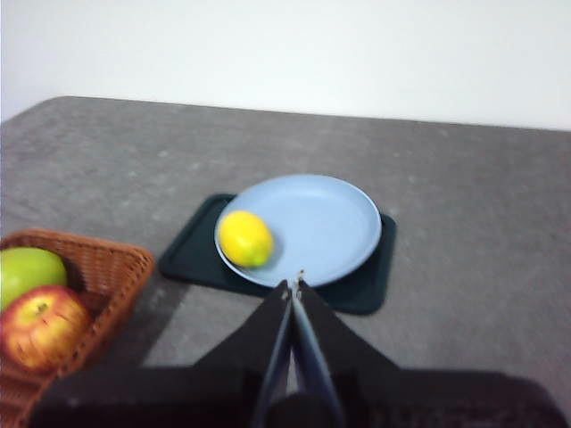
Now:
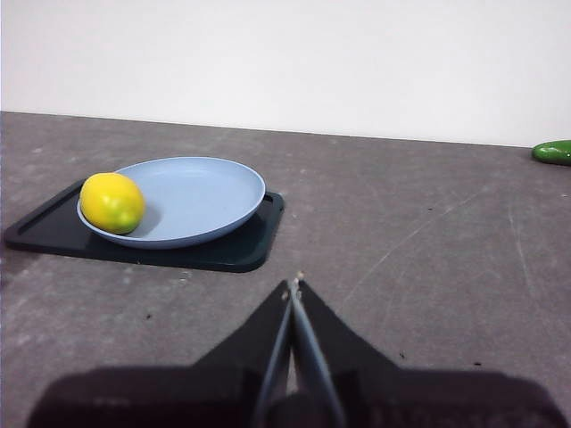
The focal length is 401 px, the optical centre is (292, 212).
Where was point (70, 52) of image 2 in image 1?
[179, 45]
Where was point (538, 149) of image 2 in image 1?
out of view
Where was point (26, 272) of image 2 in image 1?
[182, 305]
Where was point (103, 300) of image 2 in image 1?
hidden
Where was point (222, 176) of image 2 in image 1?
[335, 196]
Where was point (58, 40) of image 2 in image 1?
[168, 34]
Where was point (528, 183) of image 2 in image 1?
out of view
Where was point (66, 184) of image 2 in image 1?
[196, 199]
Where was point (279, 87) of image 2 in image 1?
[386, 74]
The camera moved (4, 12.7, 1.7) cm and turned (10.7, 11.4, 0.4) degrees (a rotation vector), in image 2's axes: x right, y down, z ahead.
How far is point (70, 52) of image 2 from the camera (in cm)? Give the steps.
In image 1: (179, 45)
Lens distortion: small
Corrected for the turn = (179, 45) rotated by (-10.7, -11.4, -0.4) degrees = (95, 119)
Disparity in y = 119 - 52 = 67 px
Pixels from centre = 119 - 212 = -93 px
Depth = (focal length * move down - pixels from centre * move ahead) / disparity = (401 * 12.7 - (-93) * 1.7) / 67 = (5092.7 - (-158.1)) / 67 = 5250.8 / 67 = 78.4 cm
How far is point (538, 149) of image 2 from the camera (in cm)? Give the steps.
In image 1: out of view, so can't triangulate
Estimated depth ~ 66.3 cm
